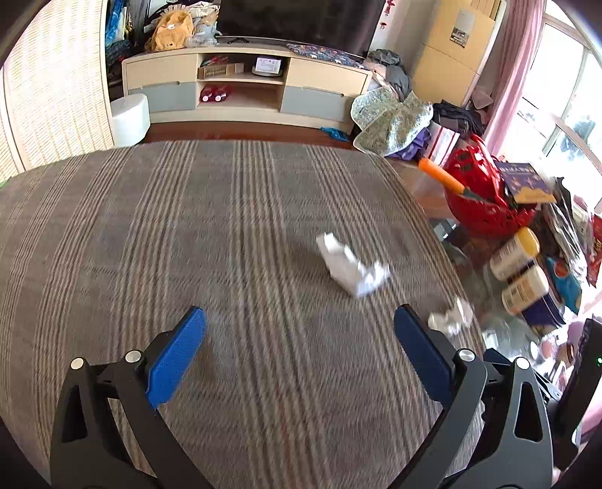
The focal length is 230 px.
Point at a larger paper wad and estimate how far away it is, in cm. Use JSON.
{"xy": [350, 264], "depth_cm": 21.2}
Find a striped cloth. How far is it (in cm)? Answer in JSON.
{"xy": [188, 233], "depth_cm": 22.9}
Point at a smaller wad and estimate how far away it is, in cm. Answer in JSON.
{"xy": [451, 318], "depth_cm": 20.7}
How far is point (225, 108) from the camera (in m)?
1.155
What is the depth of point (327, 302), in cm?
21.5
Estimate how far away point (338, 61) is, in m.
1.000
